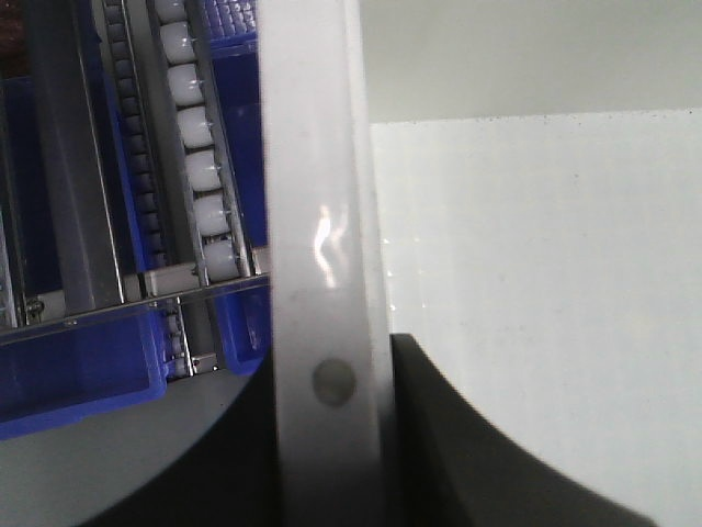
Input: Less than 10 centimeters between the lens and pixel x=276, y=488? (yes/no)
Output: yes
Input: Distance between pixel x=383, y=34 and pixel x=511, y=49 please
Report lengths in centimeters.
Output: roughly 6.3 centimeters
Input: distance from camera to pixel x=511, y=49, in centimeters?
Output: roughly 25.3 centimeters
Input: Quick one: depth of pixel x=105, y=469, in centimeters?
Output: roughly 92.4 centimeters
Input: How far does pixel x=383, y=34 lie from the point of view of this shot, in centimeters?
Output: roughly 23.6 centimeters
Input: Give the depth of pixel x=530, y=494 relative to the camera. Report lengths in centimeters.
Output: roughly 6.3 centimeters
